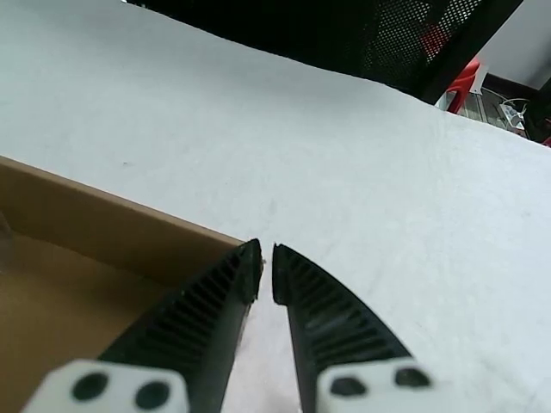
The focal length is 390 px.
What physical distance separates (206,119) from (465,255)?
20.6 cm

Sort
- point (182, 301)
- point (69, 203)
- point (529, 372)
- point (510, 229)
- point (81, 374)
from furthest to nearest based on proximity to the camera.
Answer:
point (510, 229) → point (529, 372) → point (69, 203) → point (182, 301) → point (81, 374)

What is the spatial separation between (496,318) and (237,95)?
241mm

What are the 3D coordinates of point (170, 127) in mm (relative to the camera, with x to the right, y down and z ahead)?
(-79, -55, 271)

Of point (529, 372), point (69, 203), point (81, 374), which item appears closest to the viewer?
point (81, 374)

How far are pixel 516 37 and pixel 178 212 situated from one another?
5.795 feet

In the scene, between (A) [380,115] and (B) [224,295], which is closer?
(B) [224,295]

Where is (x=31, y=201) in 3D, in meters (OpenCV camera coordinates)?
(-0.109, -0.002, 0.168)

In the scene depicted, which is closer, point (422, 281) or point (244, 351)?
point (244, 351)

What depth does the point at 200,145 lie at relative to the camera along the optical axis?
267 mm

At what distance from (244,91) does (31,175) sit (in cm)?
19.7

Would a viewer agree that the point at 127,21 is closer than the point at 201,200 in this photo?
No

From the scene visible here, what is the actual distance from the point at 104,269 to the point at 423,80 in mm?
382

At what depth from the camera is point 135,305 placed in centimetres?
18.6

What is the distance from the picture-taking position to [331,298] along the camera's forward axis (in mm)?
103

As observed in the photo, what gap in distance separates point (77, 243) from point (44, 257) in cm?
1.9

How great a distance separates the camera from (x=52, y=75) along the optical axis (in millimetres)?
275

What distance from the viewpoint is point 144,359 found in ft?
0.263

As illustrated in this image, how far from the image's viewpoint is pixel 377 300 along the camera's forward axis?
224 millimetres

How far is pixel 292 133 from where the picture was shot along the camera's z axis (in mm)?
299

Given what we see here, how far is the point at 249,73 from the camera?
336 mm

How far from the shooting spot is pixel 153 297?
0.190 metres

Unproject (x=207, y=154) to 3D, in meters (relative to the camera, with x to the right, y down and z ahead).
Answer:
(-0.051, -0.036, 0.264)
